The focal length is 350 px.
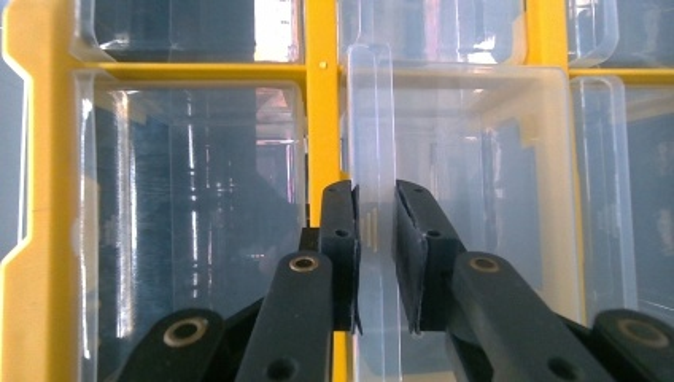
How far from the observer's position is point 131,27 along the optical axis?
0.125 m

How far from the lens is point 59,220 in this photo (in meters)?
0.111

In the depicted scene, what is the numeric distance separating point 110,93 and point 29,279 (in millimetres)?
71

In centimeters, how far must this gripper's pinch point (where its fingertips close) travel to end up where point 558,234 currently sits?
8.0

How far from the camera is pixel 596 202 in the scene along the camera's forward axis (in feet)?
0.441

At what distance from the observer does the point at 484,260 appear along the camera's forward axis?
0.075 meters

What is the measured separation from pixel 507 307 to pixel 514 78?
0.319 ft

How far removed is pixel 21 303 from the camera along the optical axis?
0.107 metres

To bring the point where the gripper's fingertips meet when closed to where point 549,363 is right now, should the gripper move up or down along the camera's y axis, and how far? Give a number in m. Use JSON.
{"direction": "down", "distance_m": 0.017}

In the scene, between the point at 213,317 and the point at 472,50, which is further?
the point at 472,50

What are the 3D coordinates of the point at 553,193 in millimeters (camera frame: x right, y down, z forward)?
(85, 1, 136)

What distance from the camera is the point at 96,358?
0.113m

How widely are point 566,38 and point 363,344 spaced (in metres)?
0.141

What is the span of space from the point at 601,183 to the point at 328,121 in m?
0.109

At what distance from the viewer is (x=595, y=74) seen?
137 millimetres

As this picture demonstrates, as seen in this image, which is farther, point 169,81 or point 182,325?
point 169,81

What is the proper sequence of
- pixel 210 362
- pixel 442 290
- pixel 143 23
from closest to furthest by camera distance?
1. pixel 210 362
2. pixel 442 290
3. pixel 143 23

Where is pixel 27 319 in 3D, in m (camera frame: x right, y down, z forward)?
(-0.097, 0.040, 0.107)

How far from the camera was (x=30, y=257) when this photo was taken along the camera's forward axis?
108 millimetres

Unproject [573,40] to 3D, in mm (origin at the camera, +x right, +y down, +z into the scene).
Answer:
(95, -61, 138)

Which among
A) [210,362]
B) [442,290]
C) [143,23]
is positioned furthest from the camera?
[143,23]

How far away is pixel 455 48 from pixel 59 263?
0.157m

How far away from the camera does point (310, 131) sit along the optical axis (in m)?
0.127

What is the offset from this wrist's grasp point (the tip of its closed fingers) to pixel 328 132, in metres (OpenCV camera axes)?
(-0.013, -0.029, 0.014)

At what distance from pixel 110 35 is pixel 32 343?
10.5 cm

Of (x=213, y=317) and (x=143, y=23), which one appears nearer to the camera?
(x=213, y=317)

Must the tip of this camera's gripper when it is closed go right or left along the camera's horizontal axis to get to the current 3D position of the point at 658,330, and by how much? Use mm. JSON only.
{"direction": "right", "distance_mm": 45}
